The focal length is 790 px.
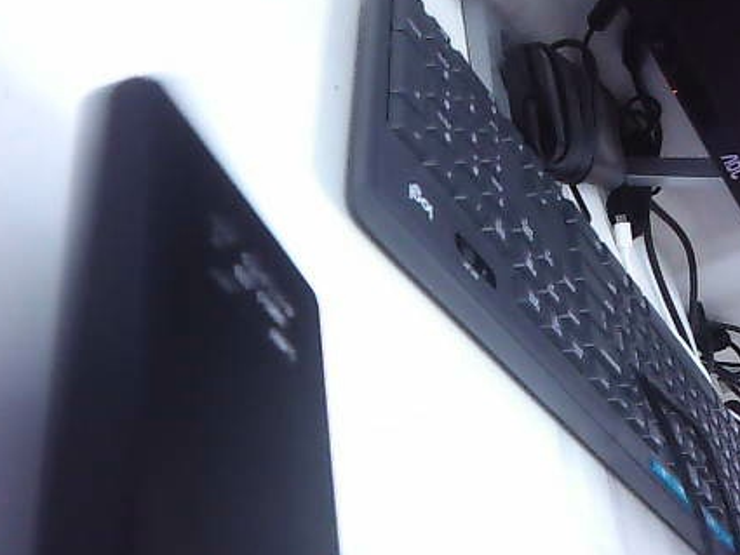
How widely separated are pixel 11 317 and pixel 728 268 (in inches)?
27.00

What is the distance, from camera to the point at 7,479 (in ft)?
0.402

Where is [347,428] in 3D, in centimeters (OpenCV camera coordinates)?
(-0.6, 4.0, 20.7)

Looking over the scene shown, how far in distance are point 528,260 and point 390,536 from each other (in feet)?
0.484

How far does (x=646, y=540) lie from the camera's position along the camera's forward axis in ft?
1.206

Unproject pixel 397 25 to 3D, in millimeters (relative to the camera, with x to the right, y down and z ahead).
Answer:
(10, -94, 301)

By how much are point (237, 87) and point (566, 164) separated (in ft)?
0.837

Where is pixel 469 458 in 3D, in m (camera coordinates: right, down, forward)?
(0.033, 0.060, 0.256)

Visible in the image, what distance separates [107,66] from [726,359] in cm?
75.3

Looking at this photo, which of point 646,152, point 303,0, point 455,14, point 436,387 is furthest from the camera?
point 646,152

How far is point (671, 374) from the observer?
0.439m

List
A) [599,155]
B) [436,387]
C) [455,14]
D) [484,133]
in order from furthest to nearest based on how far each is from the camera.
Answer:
[599,155] → [455,14] → [484,133] → [436,387]

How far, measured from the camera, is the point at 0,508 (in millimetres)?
120

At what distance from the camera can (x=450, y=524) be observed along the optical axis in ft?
0.754

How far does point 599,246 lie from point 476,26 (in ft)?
0.460

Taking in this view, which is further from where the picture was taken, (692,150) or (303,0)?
(692,150)

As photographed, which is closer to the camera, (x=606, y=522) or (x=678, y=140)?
(x=606, y=522)

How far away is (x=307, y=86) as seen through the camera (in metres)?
0.265

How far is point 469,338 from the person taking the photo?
0.293 meters

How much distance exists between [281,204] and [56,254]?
0.081m

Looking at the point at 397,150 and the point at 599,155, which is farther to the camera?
the point at 599,155

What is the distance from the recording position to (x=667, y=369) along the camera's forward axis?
17.23 inches

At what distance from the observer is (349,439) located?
20.5 centimetres
